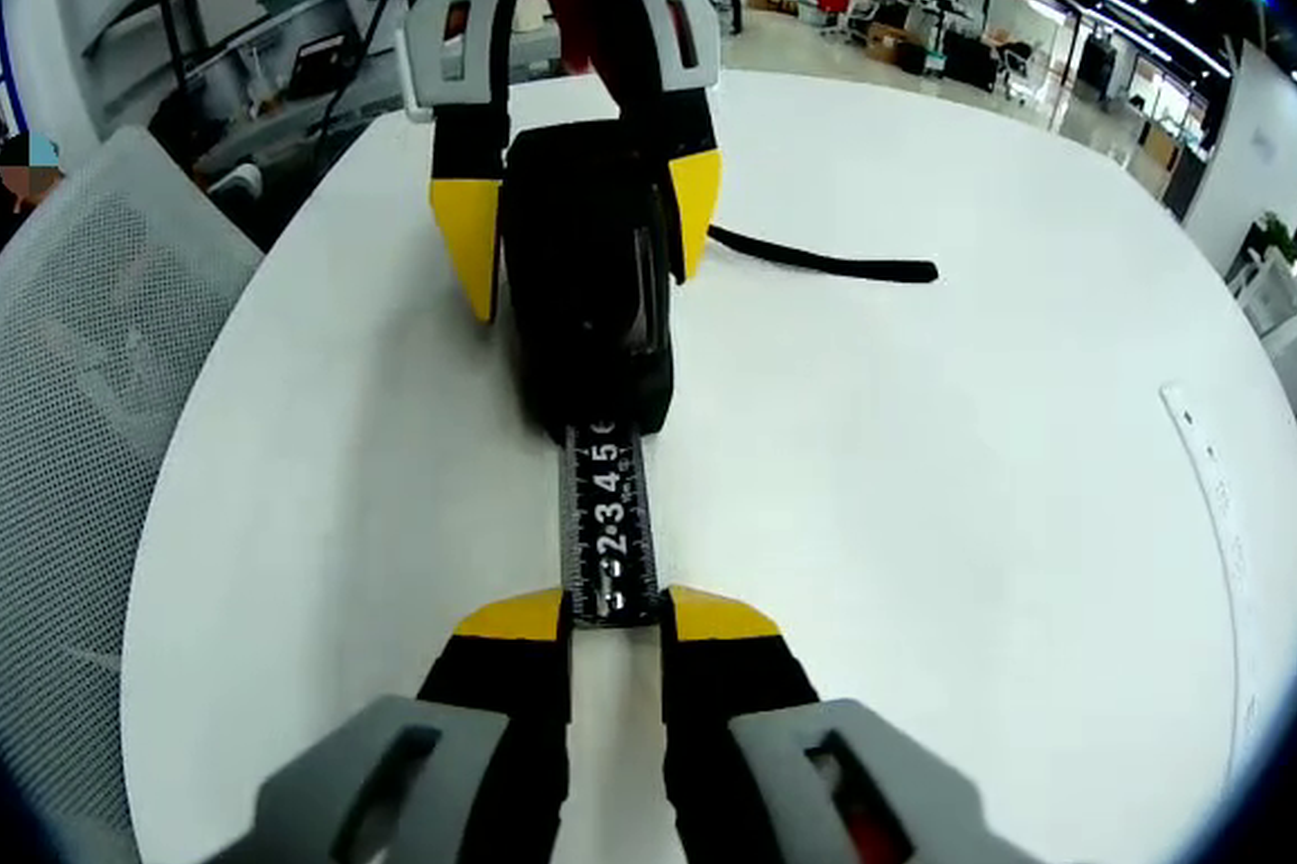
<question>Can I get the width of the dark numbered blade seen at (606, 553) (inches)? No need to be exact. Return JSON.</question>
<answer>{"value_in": 1}</answer>
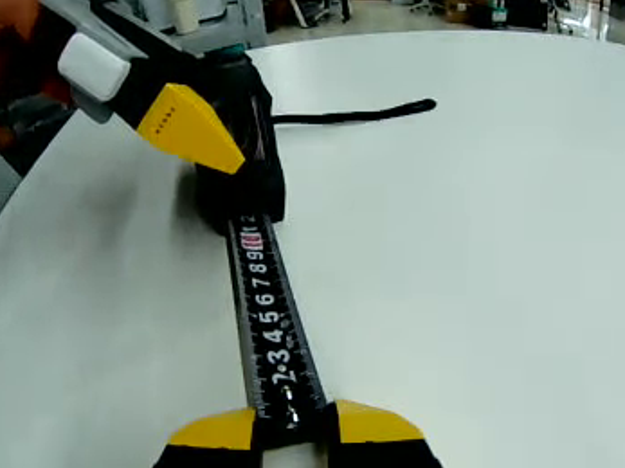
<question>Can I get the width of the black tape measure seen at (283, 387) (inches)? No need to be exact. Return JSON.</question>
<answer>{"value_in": 1}</answer>
